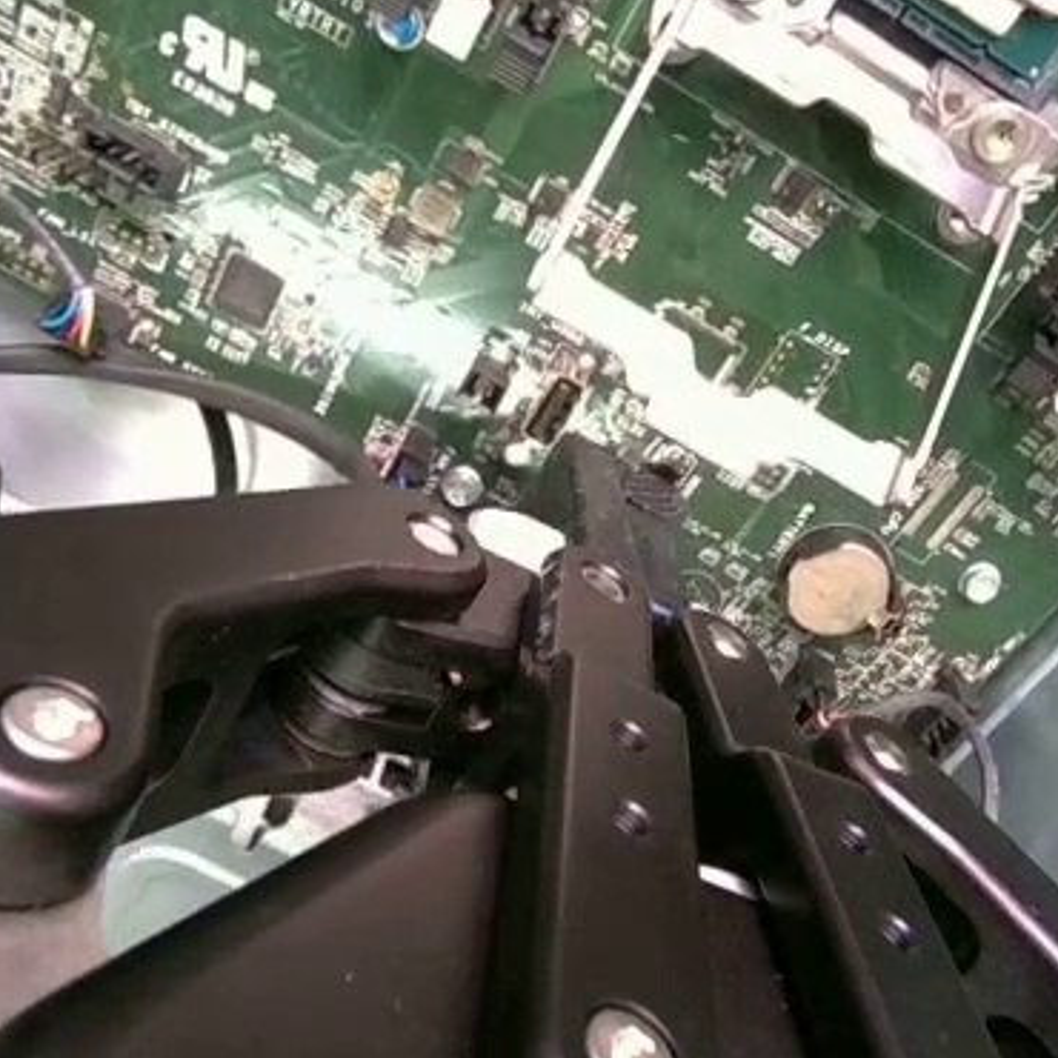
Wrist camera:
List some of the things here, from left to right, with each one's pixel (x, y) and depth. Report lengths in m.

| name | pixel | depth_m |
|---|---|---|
| black cable | [218, 427] | 0.222 |
| black square chip | [247, 290] | 0.205 |
| black cable | [896, 707] | 0.227 |

